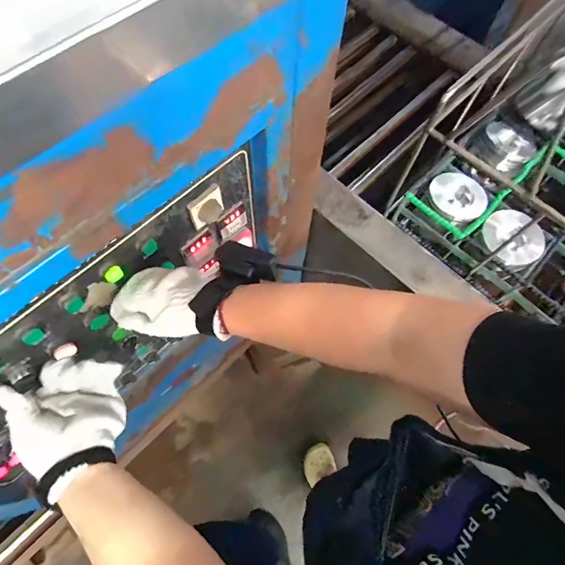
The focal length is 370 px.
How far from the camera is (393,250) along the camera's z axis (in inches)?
28.01

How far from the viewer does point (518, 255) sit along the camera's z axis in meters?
0.671

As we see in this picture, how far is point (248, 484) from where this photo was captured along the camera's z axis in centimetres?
118.9

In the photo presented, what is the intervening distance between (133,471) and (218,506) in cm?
28.5

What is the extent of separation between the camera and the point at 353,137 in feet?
3.784

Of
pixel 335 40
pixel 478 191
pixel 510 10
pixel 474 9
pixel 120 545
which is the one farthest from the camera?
pixel 474 9

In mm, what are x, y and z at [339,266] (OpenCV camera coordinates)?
(125, -35, 816)

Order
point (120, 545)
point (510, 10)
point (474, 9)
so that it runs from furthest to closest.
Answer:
point (474, 9) > point (510, 10) > point (120, 545)

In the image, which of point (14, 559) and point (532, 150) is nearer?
point (532, 150)

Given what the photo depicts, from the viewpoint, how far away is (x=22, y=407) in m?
0.400

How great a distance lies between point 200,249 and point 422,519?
1.338 ft

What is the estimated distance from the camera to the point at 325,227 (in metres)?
0.772

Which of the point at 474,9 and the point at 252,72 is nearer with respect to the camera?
the point at 252,72

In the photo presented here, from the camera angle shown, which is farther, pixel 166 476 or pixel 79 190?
pixel 166 476

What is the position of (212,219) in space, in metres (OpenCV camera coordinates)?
(-0.091, -0.083, 0.487)

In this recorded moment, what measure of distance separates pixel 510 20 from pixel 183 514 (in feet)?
5.404

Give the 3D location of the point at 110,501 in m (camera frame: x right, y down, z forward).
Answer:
(-0.164, 0.209, 0.353)

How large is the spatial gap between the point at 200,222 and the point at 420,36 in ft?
2.953

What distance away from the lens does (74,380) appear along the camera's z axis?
428 mm

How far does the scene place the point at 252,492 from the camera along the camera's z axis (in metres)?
1.182

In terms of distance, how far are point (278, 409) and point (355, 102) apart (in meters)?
0.997

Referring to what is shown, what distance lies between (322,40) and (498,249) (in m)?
0.488

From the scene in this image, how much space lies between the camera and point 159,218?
1.394ft
